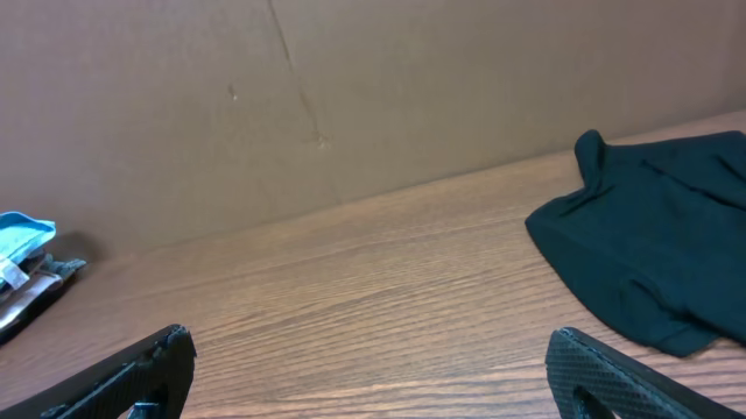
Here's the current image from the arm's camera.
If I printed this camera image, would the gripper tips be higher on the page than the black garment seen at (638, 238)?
No.
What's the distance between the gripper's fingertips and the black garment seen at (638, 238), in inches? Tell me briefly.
14.4 inches from the fingertips.
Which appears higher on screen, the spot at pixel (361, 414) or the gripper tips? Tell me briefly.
In the picture, the gripper tips appear higher than the spot at pixel (361, 414).
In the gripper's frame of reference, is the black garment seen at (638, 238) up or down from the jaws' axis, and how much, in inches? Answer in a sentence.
Move 4.0 inches down.
